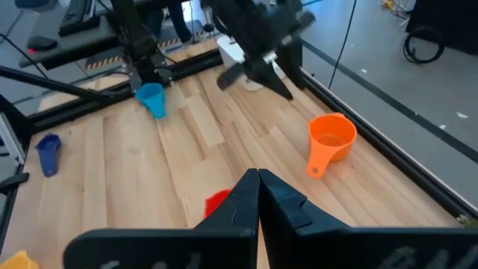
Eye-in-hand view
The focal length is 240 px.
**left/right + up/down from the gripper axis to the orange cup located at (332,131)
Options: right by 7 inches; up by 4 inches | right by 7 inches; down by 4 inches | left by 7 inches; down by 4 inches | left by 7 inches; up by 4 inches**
right by 7 inches; down by 4 inches

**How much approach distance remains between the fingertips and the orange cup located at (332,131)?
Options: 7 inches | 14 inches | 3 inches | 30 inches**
14 inches

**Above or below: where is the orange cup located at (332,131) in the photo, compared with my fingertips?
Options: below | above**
above

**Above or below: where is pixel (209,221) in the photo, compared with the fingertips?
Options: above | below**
below

